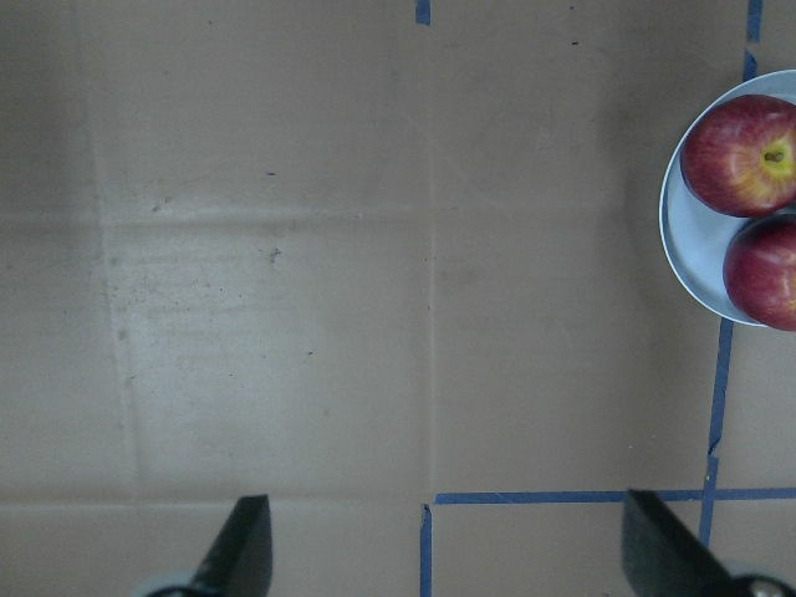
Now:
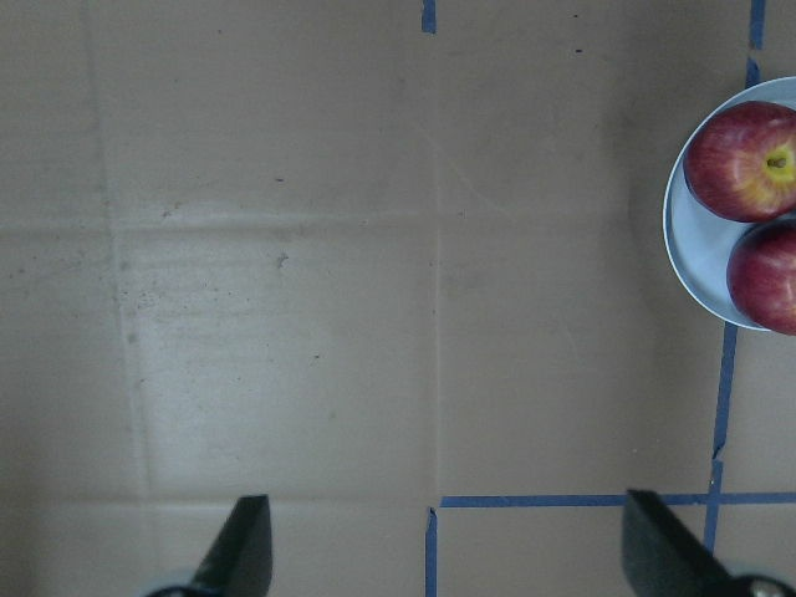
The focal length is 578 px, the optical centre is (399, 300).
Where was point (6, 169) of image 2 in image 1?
out of view
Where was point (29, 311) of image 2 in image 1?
[17, 307]
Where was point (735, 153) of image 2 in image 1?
[732, 147]
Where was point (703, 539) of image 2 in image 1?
[699, 535]
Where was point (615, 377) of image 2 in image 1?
[610, 373]
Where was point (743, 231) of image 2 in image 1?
[739, 226]
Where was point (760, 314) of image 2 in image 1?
[756, 309]
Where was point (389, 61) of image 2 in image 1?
[383, 53]
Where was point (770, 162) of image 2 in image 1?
[768, 156]
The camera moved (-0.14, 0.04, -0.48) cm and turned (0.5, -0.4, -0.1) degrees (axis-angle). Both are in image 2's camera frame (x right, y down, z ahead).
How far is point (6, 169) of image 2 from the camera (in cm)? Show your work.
Same point in image 1: out of view, so can't triangulate
Depth ~ 43.7 cm
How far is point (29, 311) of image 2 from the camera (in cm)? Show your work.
Same point in image 1: (17, 307)
Lens distortion: small
With the camera's turn undone = (17, 307) rotated by (-0.5, 0.4, 0.1) degrees = (23, 311)
Parallax in x = 23 - 29 = -6 px, too small to triangulate
Depth ~ 45.8 cm
